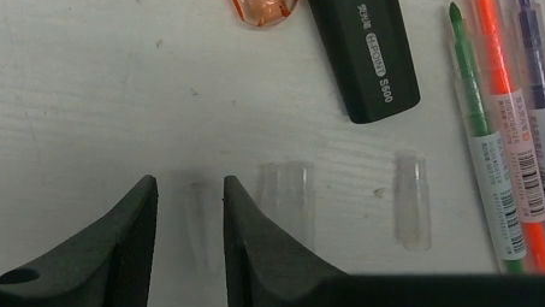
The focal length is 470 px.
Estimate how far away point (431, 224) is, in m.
0.170
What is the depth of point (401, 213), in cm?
17.0
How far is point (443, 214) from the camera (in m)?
0.170
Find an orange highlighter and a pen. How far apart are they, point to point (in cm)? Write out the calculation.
Orange highlighter: at (497, 64), depth: about 15.4 cm
Pen: at (540, 80), depth: about 15.6 cm
Offset in the image plane: about 1.7 cm
Depth offset = 15.6 - 15.4 = 0.2 cm
Total distance = sqrt(offset in the image plane^2 + depth offset^2) = sqrt(1.7^2 + 0.2^2) = 1.7 cm
